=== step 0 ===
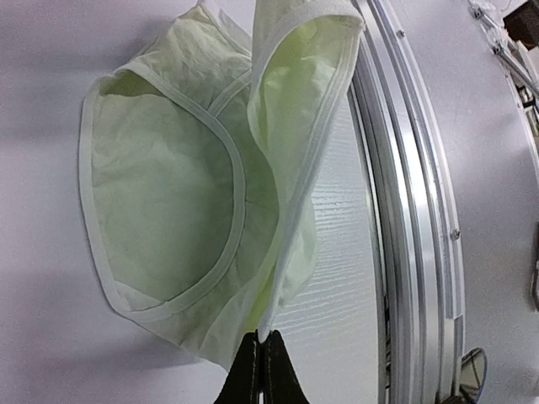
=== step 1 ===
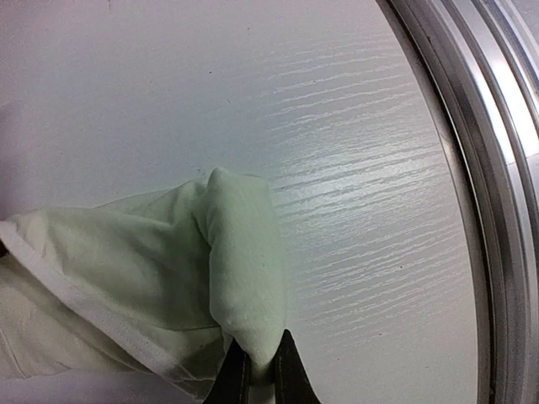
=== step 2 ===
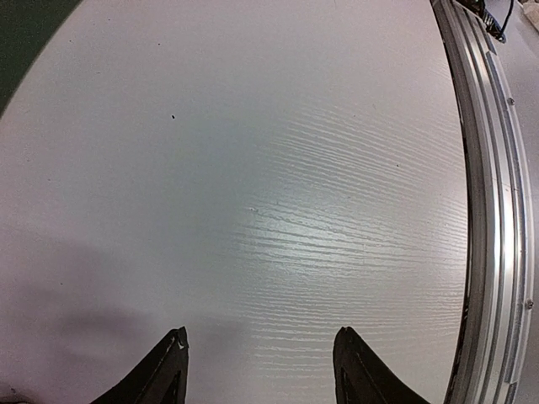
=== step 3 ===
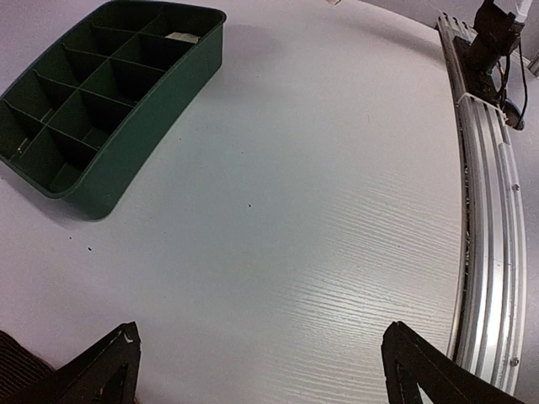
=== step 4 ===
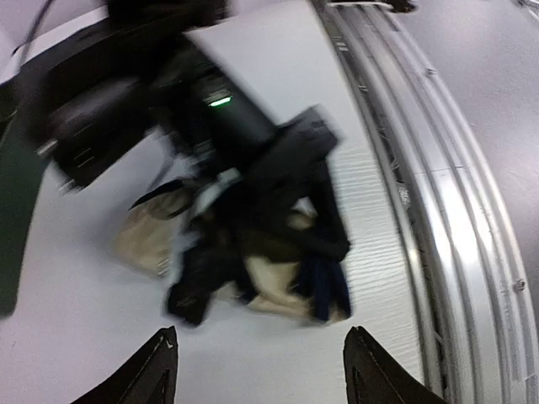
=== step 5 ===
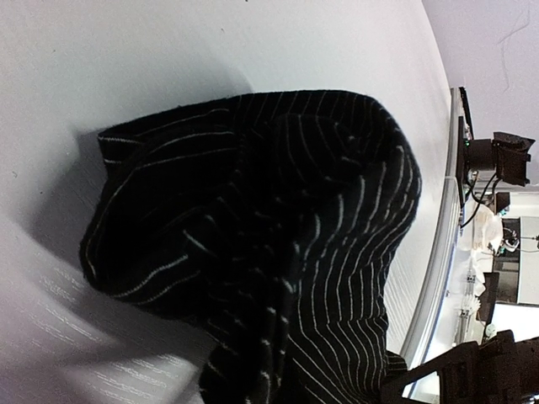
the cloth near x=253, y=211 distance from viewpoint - 69mm.
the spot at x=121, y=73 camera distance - 70mm.
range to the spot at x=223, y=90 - 96mm.
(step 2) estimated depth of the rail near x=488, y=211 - 213mm.
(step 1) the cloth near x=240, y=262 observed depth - 84mm.
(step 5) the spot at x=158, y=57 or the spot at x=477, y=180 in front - The spot at x=158, y=57.
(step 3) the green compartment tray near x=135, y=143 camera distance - 271mm.
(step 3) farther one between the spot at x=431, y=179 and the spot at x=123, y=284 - The spot at x=431, y=179.
